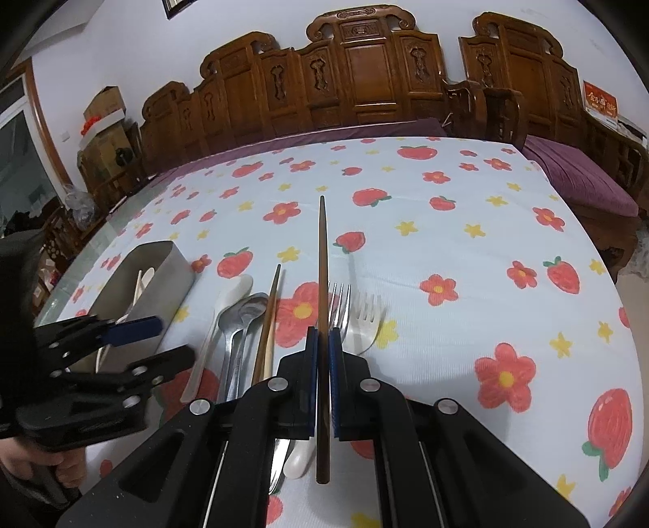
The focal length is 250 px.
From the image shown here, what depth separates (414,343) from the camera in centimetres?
17.8

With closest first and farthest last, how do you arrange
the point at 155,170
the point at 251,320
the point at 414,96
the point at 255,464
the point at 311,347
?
the point at 255,464, the point at 311,347, the point at 251,320, the point at 414,96, the point at 155,170

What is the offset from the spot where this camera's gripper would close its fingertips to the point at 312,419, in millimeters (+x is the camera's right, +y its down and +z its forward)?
(-4, 9, -61)

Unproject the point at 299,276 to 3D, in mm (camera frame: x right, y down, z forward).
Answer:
(-24, 3, 254)

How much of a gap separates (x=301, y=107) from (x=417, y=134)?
0.616m

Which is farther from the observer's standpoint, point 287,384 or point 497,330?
point 497,330

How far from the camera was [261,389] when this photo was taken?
0.075 meters

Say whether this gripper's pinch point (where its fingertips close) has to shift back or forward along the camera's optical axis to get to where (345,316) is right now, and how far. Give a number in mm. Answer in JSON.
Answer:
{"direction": "forward", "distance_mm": 77}

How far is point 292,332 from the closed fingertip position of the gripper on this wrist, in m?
0.087

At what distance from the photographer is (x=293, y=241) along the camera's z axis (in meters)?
0.297

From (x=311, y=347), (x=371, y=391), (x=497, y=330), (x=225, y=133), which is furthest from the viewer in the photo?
(x=225, y=133)

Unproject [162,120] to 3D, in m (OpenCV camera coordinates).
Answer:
(-1.160, -1.111, 1.274)

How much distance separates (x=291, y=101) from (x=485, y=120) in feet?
3.173

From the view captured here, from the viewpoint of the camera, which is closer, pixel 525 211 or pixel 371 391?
pixel 371 391

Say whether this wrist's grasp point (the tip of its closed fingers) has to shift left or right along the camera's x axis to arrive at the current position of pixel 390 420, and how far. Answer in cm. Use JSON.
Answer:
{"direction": "right", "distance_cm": 1.8}

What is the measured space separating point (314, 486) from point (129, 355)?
0.209m

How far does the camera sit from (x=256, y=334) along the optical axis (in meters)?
0.217

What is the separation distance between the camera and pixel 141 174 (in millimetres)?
1507

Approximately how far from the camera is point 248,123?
1.170m

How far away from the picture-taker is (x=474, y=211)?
266 millimetres

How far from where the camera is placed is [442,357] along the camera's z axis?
0.537 ft

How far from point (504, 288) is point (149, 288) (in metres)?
0.353

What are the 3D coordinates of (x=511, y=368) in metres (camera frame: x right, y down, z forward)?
(0.142, 0.071, 0.139)

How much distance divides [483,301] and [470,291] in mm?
16

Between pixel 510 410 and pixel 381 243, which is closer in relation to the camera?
pixel 510 410

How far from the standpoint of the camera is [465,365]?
0.154 metres

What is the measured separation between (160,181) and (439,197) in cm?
162.7
